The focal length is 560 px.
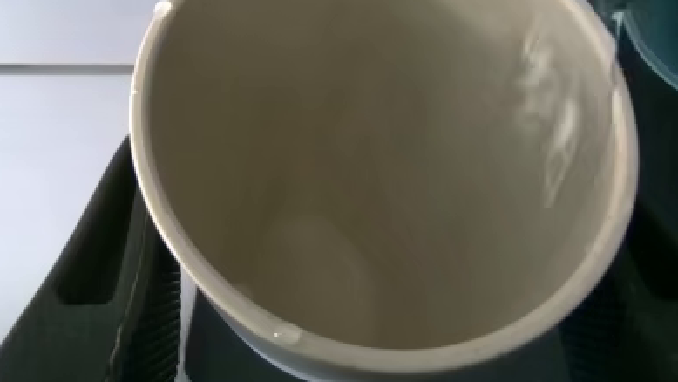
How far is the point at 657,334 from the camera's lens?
78 millimetres

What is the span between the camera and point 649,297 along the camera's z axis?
82 millimetres

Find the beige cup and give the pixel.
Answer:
(368,142)

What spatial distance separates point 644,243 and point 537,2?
42mm

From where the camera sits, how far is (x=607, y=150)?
3.32 inches

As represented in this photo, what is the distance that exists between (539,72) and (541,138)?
0.012 m

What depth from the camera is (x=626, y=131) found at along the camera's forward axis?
8.2cm

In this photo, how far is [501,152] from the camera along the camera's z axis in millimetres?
113

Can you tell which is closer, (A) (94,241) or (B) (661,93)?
(A) (94,241)

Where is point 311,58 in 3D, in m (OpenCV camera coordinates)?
(-0.006, -0.028, 0.118)

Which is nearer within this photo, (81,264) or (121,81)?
(81,264)

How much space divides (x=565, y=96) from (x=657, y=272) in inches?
1.20

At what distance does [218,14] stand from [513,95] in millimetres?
56

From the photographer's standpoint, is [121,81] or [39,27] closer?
[39,27]

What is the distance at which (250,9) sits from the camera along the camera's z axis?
100mm

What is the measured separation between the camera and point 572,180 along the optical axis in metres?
0.094

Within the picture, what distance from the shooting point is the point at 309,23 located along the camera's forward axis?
0.110m

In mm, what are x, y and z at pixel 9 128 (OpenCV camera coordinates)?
(-239, -45, 390)
